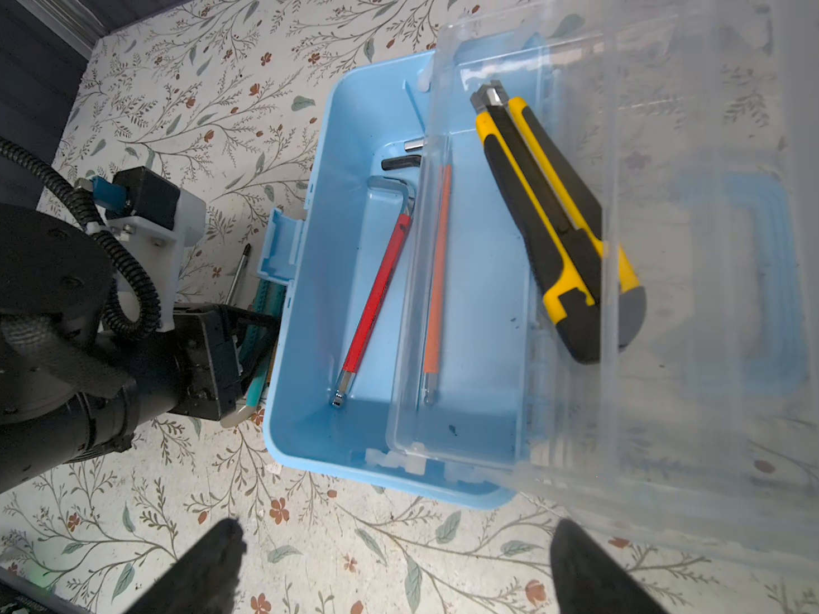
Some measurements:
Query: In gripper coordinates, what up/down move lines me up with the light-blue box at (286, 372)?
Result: 1.9 in down
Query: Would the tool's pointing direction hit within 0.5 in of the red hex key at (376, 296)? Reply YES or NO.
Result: NO
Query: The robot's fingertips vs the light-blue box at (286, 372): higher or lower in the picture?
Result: lower
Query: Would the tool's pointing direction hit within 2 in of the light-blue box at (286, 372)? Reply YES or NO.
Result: NO
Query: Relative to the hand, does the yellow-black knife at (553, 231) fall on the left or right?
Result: right
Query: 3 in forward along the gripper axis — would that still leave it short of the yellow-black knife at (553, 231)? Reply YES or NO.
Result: YES
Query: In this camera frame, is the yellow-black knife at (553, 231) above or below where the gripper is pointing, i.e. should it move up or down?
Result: up
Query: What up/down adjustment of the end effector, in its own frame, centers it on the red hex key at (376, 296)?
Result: 1.0 in down
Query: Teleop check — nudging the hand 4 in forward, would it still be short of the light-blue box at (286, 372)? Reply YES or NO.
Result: YES
